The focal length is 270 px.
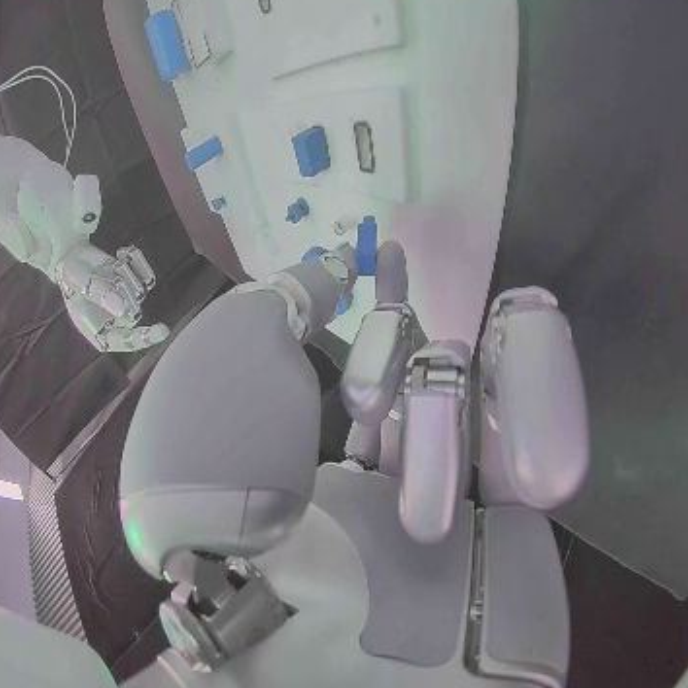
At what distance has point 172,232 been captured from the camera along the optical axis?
1058 mm

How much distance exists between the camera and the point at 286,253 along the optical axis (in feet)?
0.947

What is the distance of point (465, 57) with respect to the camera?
0.075 metres

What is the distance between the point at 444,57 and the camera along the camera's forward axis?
8.0cm

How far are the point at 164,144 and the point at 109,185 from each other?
665 millimetres

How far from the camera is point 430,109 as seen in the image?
100 mm

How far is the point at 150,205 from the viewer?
899 millimetres

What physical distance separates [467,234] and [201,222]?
548 millimetres

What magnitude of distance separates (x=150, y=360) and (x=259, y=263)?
113.9cm

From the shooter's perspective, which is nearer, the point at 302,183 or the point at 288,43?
the point at 288,43

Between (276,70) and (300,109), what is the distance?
0.028 metres

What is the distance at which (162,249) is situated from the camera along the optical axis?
1.048 metres

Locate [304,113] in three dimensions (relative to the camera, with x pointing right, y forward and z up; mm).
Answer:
(-25, 142, 119)

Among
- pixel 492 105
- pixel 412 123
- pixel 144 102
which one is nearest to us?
pixel 492 105

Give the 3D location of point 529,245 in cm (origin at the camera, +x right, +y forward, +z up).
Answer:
(9.6, 11.1, 3.8)

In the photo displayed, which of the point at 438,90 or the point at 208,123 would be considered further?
the point at 208,123

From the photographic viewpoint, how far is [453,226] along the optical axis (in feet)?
0.428

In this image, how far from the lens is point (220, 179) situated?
0.265 meters

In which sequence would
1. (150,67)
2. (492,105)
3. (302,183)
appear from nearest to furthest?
(492,105) → (302,183) → (150,67)

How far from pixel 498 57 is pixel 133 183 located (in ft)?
4.127

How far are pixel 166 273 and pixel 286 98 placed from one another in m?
1.298

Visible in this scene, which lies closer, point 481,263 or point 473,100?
point 473,100

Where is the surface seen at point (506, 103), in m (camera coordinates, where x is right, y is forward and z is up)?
(0.068, 0.077, 0.077)
